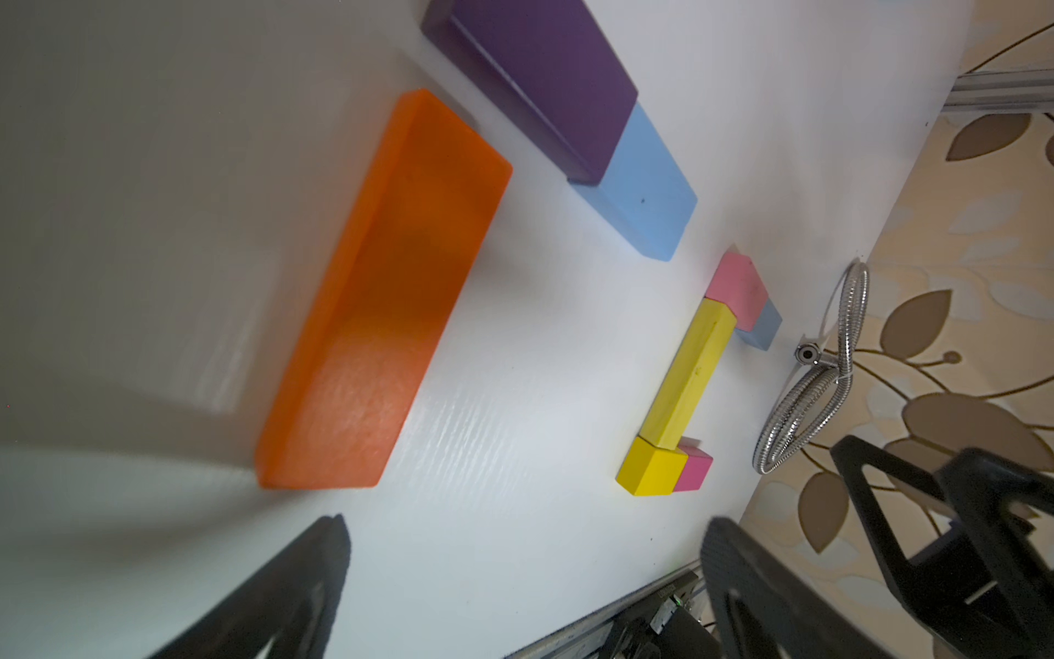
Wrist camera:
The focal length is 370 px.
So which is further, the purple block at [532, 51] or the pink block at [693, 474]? pink block
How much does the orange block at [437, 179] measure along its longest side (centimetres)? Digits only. 8.9
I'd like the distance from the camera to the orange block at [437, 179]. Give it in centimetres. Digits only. 8.5
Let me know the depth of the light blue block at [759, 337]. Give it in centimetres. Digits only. 27.2
